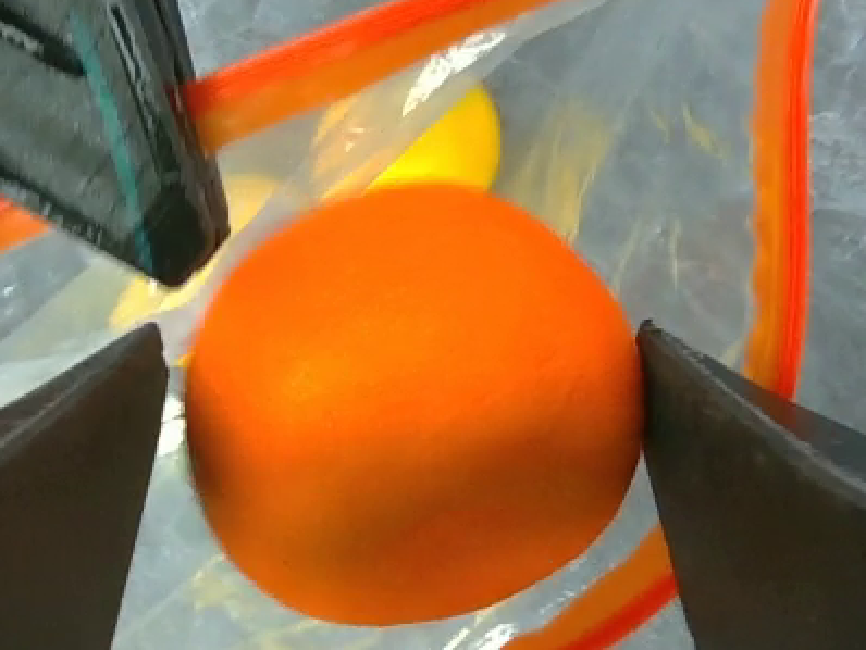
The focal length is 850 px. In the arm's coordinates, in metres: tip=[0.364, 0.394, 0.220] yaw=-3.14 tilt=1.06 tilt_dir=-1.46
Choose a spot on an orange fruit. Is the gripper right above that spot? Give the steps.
Orange fruit: pixel (416, 411)
Spot straight below the gripper: (398, 353)
Error right in the picture: about 0.008 m
Error up in the picture: about -0.010 m
Picture right, in the arm's axes = (cos(yaw), sin(yaw)) = (cos(-3.14), sin(-3.14)) = (-1.000, -0.002)
Picture up, in the arm's axes = (-sin(yaw), cos(yaw)) = (0.002, -1.000)
Move = error right * picture right + error up * picture up = 0.008 * (-1.000, -0.002) + (-0.010) * (0.002, -1.000) = (-0.008, 0.010) m
Target = tip + move = (0.364, 0.394) + (-0.008, 0.010) = (0.356, 0.404) m
Distance to move = sqrt((-0.008)^2 + 0.010^2) = 0.013 m
Lined up (within 0.02 m)? 0.013 < 0.02, so yes
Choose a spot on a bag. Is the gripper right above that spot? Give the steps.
Bag: pixel (638, 48)
Spot straight below the gripper: (398, 353)
Error right in the picture: about 0.063 m
Error up in the picture: about 0.132 m
Picture right, in the arm's axes = (cos(yaw), sin(yaw)) = (cos(-3.14), sin(-3.14)) = (-1.000, -0.002)
Picture up, in the arm's axes = (-sin(yaw), cos(yaw)) = (0.002, -1.000)
Move = error right * picture right + error up * picture up = 0.063 * (-1.000, -0.002) + 0.132 * (0.002, -1.000) = (-0.063, -0.132) m
Target = tip + move = (0.364, 0.394) + (-0.063, -0.132) = (0.301, 0.262) m
Distance to move = sqrt((-0.063)^2 + (-0.132)^2) = 0.146 m
Lined up (within 0.02 m)? 0.146 >= 0.02, so no
